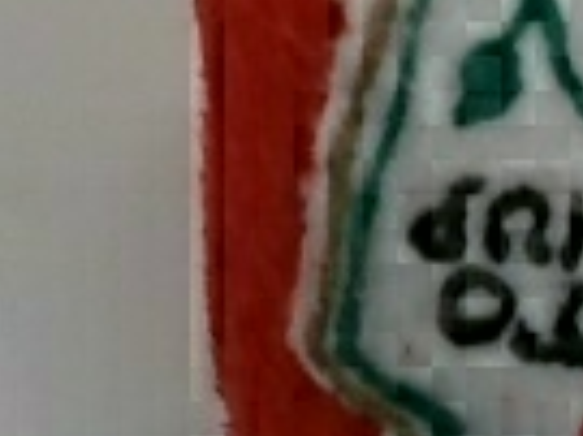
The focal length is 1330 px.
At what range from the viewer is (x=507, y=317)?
3.91 inches

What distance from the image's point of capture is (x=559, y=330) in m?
0.099

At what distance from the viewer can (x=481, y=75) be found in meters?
0.096

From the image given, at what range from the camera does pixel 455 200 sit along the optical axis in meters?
0.099

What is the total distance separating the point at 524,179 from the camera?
0.319ft

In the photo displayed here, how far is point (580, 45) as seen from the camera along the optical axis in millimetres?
95

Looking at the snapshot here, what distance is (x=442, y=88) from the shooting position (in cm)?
9.7

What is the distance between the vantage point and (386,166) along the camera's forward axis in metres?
0.100

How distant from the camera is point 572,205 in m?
0.097
